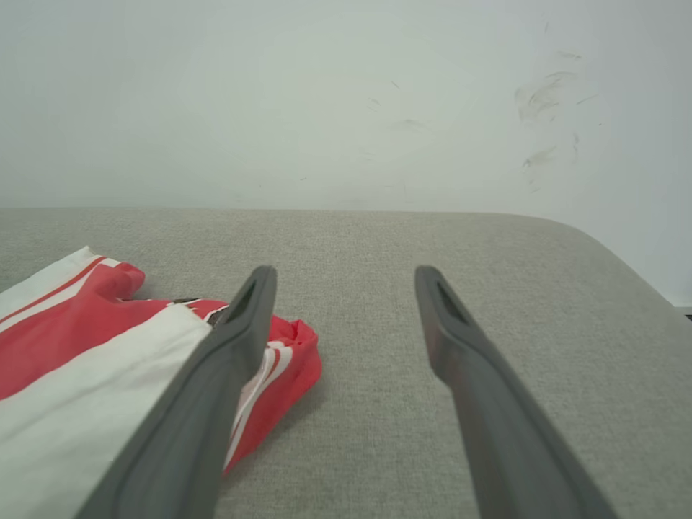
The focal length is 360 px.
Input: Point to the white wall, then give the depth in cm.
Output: (315, 108), 50cm
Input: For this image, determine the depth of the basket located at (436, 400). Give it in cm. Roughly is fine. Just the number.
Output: not visible
